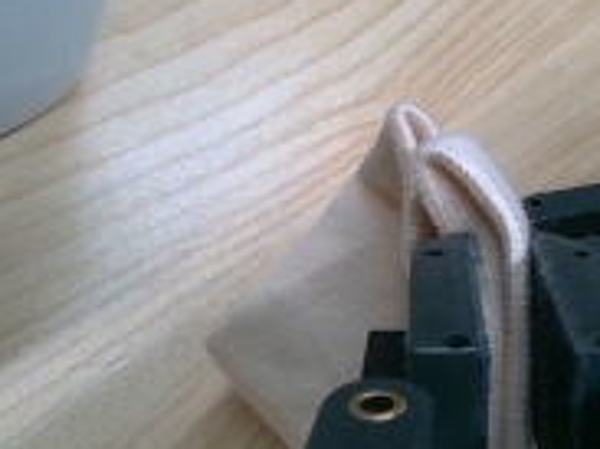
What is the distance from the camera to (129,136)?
18.0 cm

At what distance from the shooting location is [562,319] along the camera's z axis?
7.8 centimetres

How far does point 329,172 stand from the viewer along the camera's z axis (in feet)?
0.636

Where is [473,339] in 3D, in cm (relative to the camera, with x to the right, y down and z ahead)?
(1.9, 1.3, 7.6)

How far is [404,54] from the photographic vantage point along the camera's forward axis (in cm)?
22.6

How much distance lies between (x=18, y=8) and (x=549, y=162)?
15.9cm

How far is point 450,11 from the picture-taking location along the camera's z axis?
0.246m

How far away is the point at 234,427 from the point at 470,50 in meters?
0.152

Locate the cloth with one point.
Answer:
[342,267]

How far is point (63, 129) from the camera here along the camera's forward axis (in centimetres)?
17.5

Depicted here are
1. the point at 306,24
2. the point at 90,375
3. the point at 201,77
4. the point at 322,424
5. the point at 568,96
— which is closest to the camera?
the point at 322,424

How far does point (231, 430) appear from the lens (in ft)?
0.500

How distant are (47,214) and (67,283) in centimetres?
1.7

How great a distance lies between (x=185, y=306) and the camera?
0.163 metres

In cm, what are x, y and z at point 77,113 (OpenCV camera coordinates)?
(-5.0, -2.6, 17.8)

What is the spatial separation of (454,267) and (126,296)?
88mm

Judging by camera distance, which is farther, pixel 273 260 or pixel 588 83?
pixel 588 83

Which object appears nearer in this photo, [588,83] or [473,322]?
[473,322]
